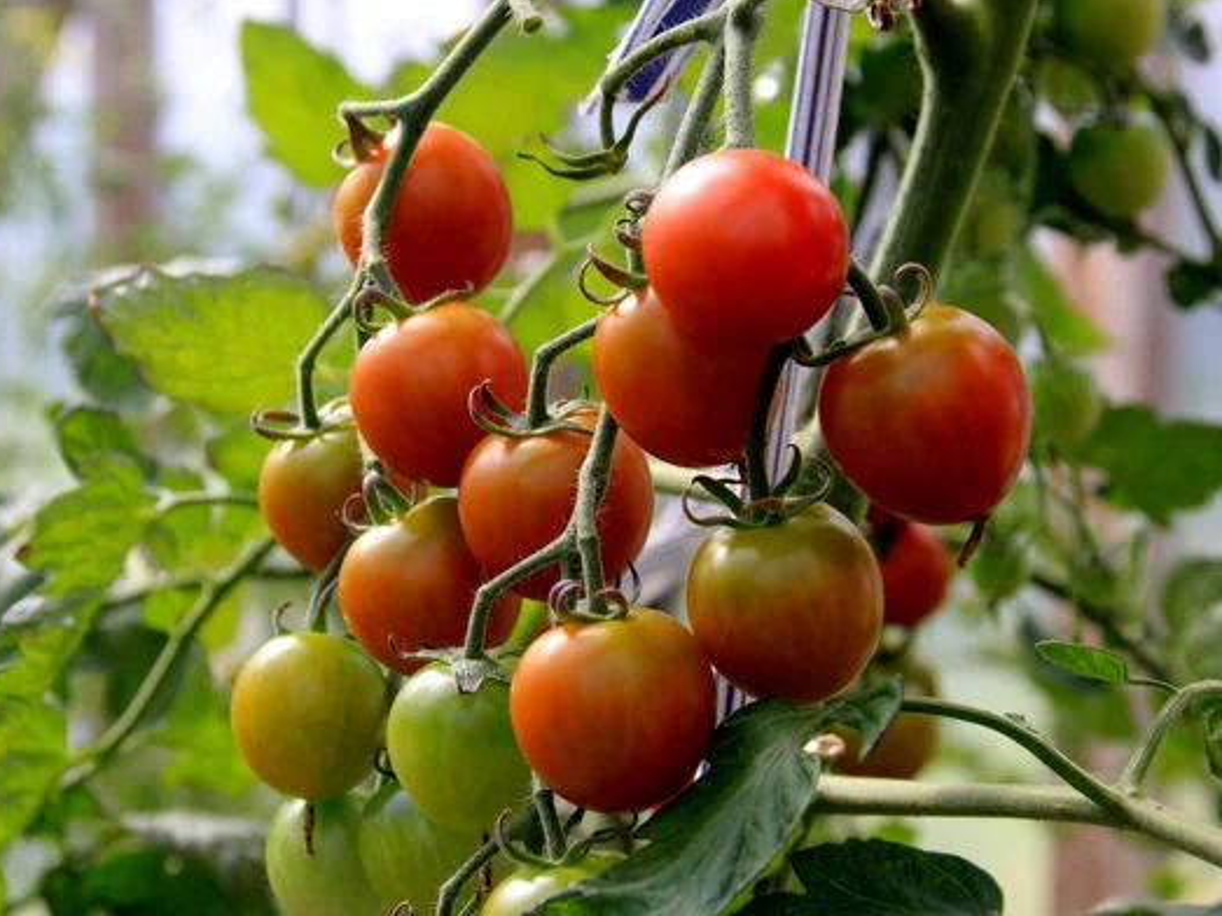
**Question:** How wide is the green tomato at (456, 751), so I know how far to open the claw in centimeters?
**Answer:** ~3.2 cm.

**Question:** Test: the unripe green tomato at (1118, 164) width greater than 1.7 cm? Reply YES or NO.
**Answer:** YES.

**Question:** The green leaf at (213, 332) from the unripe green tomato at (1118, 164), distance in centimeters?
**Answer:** ~27.7 cm.

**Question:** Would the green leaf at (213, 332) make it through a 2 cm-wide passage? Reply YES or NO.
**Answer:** NO.

